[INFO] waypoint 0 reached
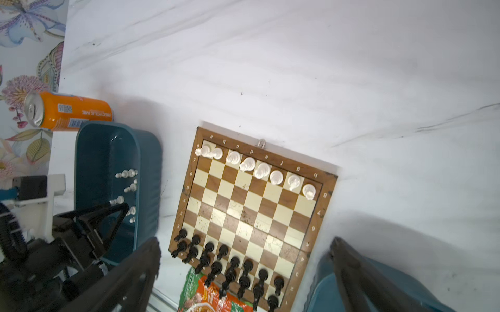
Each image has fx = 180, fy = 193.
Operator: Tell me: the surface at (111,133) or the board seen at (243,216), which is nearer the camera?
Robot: board seen at (243,216)
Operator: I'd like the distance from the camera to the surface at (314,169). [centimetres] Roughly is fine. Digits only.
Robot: 26
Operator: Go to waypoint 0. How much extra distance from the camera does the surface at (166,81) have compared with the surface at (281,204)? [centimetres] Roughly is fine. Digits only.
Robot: 7
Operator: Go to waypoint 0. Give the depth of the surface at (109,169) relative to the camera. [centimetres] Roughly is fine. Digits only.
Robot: 40
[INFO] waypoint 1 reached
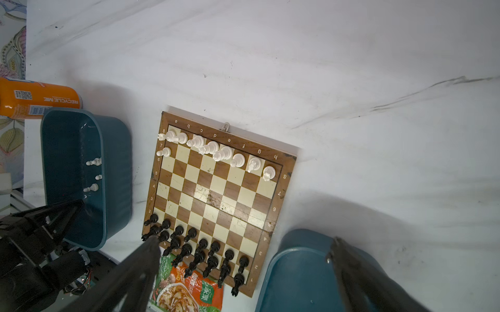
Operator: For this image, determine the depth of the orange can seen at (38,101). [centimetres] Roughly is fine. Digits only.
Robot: 31
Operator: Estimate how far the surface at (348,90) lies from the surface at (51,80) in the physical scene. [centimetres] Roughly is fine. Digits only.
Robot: 62
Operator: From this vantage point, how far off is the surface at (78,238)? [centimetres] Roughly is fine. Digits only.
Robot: 35
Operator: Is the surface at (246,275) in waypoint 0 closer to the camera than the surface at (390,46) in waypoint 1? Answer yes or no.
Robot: No
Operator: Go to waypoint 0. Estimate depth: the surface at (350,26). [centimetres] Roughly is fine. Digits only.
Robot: 25
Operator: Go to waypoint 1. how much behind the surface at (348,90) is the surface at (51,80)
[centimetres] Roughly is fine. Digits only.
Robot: 17
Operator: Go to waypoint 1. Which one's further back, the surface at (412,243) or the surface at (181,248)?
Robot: surface at (181,248)
